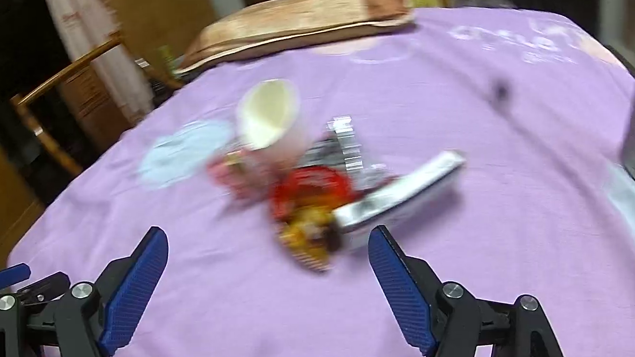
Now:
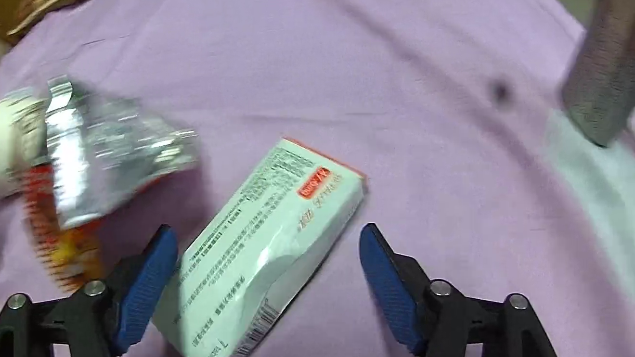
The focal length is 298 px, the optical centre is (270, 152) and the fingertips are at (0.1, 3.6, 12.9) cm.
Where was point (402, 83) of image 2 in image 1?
[516, 148]
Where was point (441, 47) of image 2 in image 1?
[541, 124]
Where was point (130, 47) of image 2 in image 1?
[326, 108]
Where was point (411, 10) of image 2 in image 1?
[523, 98]
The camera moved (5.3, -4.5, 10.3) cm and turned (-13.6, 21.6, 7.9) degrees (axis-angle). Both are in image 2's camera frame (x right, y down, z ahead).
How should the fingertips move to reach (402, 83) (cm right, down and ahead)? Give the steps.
Same point in image 1: (516, 148)
Lens distortion: too large to triangulate
Depth by eye: about 16.7 cm
Right of the camera: about 8.1 cm
Down from the camera: about -4.2 cm
Offset = (right, down, depth) - fingertips = (8.1, -4.2, 16.7) - (0.1, 3.6, 12.9) = (8.0, -7.8, 3.8) cm
Would closing now pinch that exact spot? no
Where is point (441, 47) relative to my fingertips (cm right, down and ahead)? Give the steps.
Same point in image 1: (541, 124)
Lens distortion: too large to triangulate
Depth by eye: about 18.1 cm
Right of the camera: about 12.5 cm
Down from the camera: about -7.6 cm
Offset = (right, down, depth) - fingertips = (12.5, -7.6, 18.1) - (0.1, 3.6, 12.9) = (12.4, -11.2, 5.2) cm
Would closing now pinch that exact spot? no
